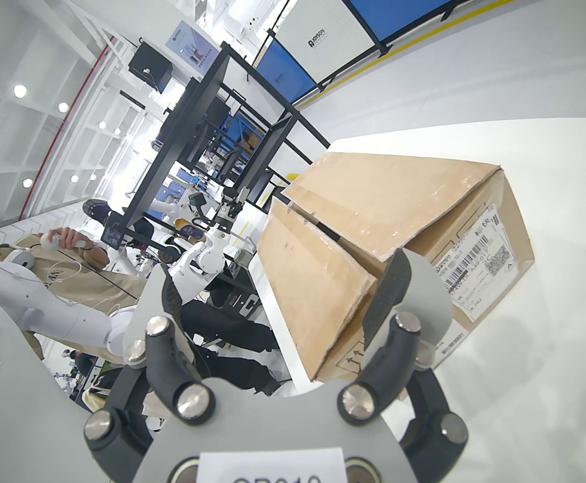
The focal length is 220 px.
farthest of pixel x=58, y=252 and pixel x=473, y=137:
Pixel x=58, y=252.
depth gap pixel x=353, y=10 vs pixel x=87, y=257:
49 in.
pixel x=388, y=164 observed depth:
10 in.
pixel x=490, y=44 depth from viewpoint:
48 in.
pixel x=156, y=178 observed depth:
34 in.
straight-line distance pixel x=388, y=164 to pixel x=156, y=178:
35 in.
